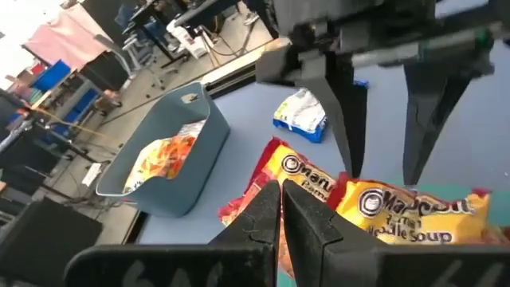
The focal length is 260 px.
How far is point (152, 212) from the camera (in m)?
0.496
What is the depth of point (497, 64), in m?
0.328
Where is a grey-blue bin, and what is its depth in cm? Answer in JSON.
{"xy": [165, 198], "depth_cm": 44.6}
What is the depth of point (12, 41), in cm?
428.8
